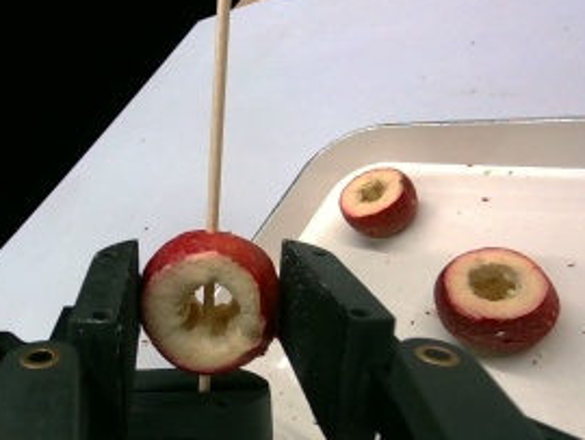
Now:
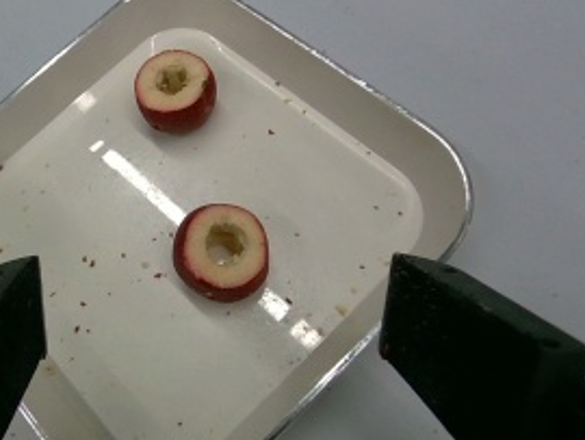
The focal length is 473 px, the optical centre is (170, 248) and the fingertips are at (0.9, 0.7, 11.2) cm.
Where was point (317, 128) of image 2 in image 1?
[533, 178]
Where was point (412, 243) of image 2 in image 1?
out of view
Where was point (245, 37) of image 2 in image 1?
[419, 150]
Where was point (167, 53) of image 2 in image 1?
[358, 177]
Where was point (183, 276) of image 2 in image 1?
[460, 329]
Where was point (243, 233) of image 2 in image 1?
[506, 267]
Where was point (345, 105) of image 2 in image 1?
[553, 148]
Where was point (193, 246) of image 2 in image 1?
[458, 293]
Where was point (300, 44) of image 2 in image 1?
[475, 124]
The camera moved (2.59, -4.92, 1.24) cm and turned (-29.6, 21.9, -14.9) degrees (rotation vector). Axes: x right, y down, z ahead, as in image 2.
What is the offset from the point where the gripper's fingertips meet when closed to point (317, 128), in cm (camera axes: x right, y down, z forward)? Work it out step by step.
Match in image 1: (533, 178)
Lens distortion: small
With the camera's turn undone = (533, 178) rotated by (29.6, -21.9, 14.9) degrees = (371, 8)
Disparity in y = 8 - 128 = -120 px
Pixels from centre = 8 - 248 = -240 px
Depth = (focal length * move down - pixels from centre * move ahead) / disparity = (473 * (-4.92) - (-240) * 1.24) / (-120) = (-2327.16 - (-297.6)) / (-120) = -2029.56 / (-120) = 16.9 cm
Right of the camera = (x - centre x) * depth / focal length = (317 - 170) * 16.9 / 473 = 5.3 cm
Down from the camera = (y - centre y) * depth / focal length = (128 - 248) * 16.9 / 473 = -4.3 cm
From the fingertips = (right, down, depth) - fingertips = (5.3, -4.3, 16.9) - (0.9, 0.7, 11.2) = (4.4, -5.0, 5.7) cm
Between the fingers? no
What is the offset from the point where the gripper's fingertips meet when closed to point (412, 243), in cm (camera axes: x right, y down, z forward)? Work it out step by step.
Match in image 1: out of view, so can't triangulate
Estimated depth: about 15.1 cm
Right of the camera = (x - centre x) * depth / focal length = (412 - 170) * 15.1 / 473 = 7.7 cm
Down from the camera = (y - centre y) * depth / focal length = (243 - 248) * 15.1 / 473 = -0.2 cm
From the fingertips = (right, down, depth) - fingertips = (7.7, -0.2, 15.1) - (0.9, 0.7, 11.2) = (6.8, -0.9, 3.9) cm
Between the fingers? no
